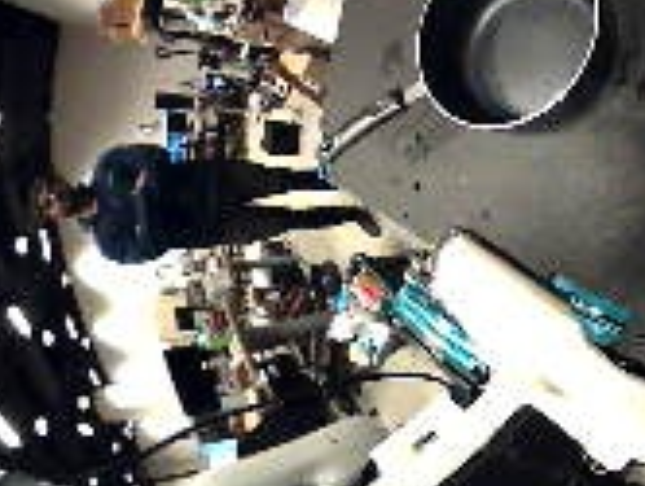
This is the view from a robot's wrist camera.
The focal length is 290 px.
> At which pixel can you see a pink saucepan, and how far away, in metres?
no pink saucepan in view
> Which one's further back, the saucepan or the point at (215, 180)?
point at (215, 180)
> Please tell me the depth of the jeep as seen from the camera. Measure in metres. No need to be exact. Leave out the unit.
no jeep in this image
